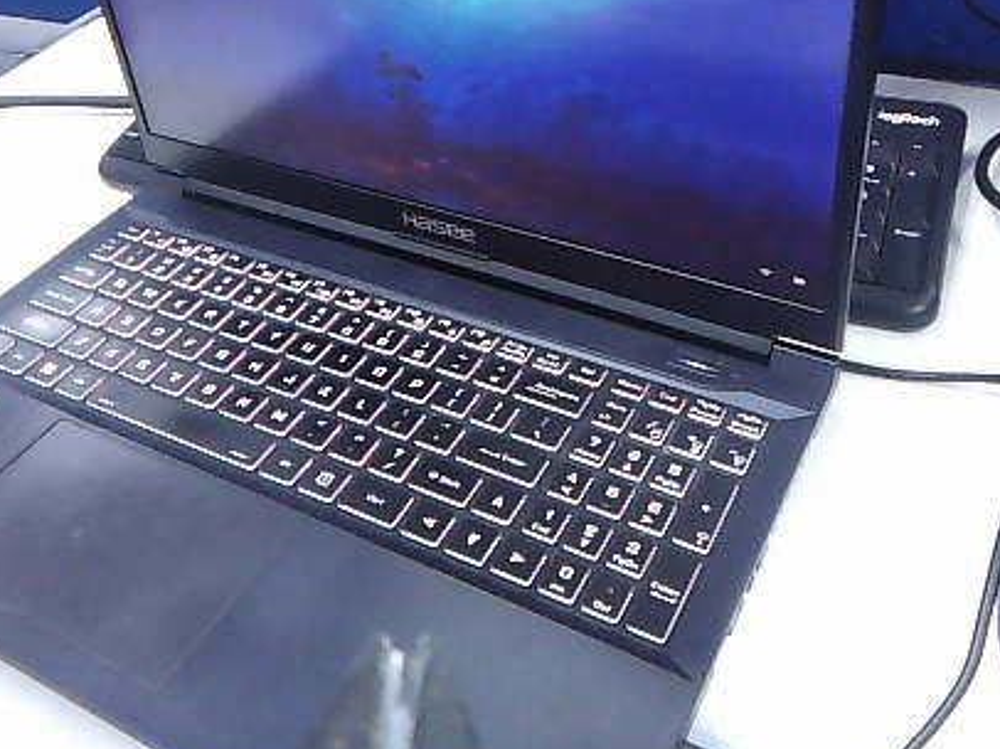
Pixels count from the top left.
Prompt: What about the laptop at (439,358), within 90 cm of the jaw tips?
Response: Yes

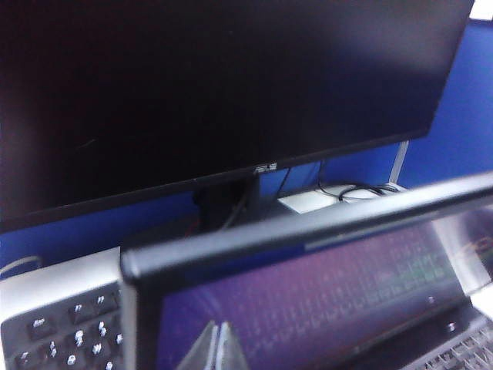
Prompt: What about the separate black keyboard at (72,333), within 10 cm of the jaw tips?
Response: No

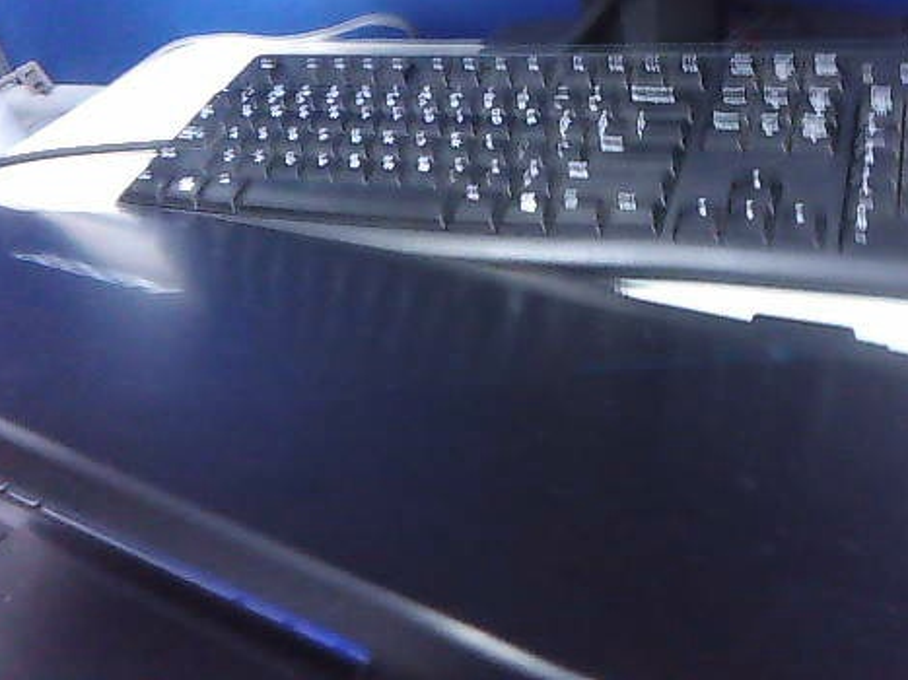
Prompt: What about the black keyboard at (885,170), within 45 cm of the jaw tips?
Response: Yes

